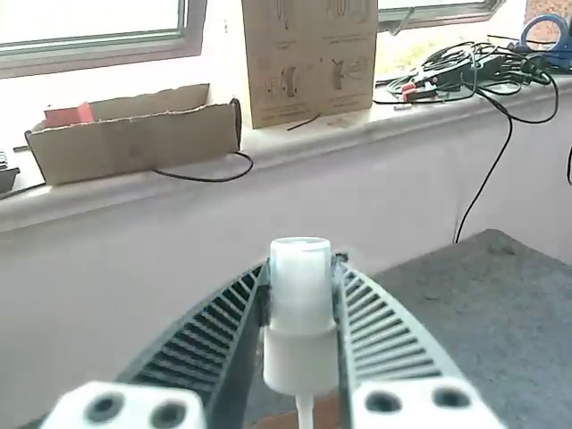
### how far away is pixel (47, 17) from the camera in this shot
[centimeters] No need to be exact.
69

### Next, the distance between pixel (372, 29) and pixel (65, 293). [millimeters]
492

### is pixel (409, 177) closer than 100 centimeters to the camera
yes

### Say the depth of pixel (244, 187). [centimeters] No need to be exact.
50

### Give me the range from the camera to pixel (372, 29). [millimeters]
536

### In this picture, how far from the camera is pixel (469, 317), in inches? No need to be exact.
22

